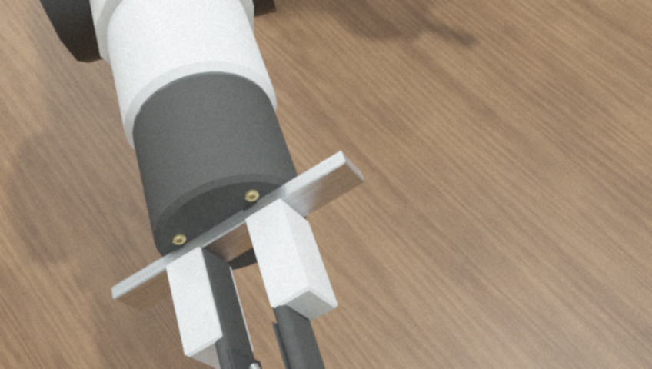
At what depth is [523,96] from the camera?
60.5 cm

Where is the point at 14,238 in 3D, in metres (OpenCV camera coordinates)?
(-0.234, 0.041, 0.604)

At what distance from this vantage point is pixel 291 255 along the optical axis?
0.927 feet

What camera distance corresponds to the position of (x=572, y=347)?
1.649 feet

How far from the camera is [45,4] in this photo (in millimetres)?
385

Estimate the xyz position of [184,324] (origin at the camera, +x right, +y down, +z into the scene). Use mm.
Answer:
(-52, 51, 291)

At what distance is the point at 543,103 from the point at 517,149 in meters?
0.046

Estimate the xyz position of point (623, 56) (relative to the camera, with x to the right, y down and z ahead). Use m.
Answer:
(0.226, -0.097, 0.611)

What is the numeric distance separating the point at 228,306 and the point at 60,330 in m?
0.307

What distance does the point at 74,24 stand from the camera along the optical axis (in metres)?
0.395

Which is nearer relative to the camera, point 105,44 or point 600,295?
point 105,44

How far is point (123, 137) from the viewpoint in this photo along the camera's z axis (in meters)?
0.639

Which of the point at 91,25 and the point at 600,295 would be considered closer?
the point at 91,25

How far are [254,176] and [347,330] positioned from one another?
258 millimetres

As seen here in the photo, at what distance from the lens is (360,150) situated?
0.601 meters

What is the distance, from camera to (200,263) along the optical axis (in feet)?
0.986

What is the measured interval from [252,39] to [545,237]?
0.907ft

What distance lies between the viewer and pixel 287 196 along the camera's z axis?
29.8 cm

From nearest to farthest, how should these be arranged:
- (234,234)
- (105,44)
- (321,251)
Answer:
(234,234)
(105,44)
(321,251)

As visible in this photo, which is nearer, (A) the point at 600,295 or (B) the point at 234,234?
(B) the point at 234,234

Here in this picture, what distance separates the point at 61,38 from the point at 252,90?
0.127 metres

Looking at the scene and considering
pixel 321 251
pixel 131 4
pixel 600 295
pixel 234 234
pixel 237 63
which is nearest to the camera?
pixel 234 234
